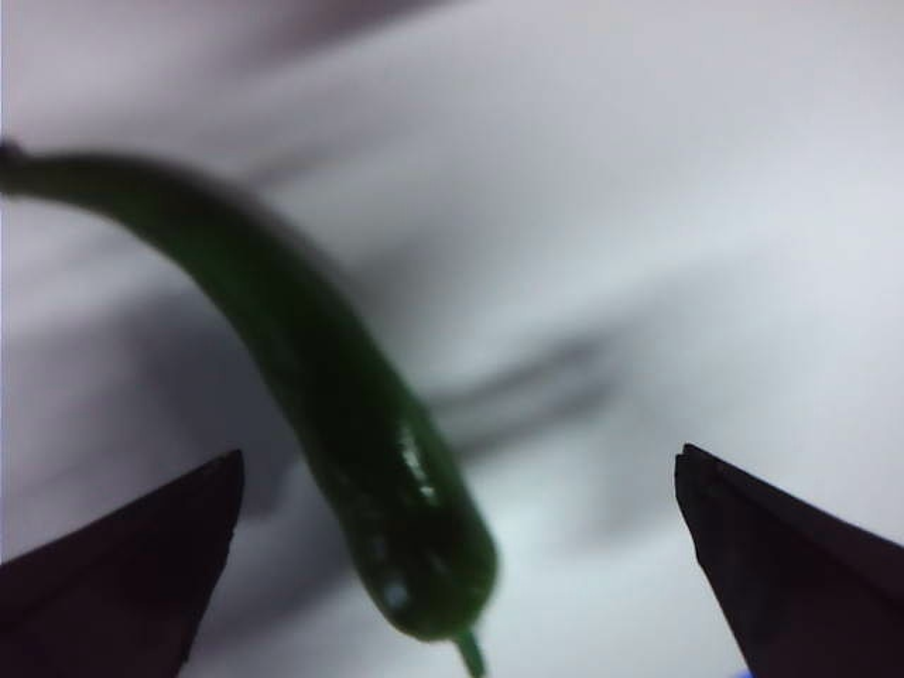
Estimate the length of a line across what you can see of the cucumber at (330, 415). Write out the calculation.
Real span ≈ 14.8 cm
Edges: (96, 156), (491, 593)
Span in the image = √((491 − 96)² + (593 − 156)²) = 589 px
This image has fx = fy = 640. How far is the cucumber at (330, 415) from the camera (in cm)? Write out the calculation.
Distance from the camera = focal length × real span ÷ span in the image = 640 × 14.8 ÷ 589 = 16.1 cm
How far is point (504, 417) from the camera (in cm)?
18.0
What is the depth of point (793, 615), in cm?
7.2
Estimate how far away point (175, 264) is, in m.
0.167
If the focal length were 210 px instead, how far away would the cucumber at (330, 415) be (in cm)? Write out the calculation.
Distance from the camera = focal length × real span ÷ span in the image = 210 × 14.8 ÷ 589 = 5.3 cm
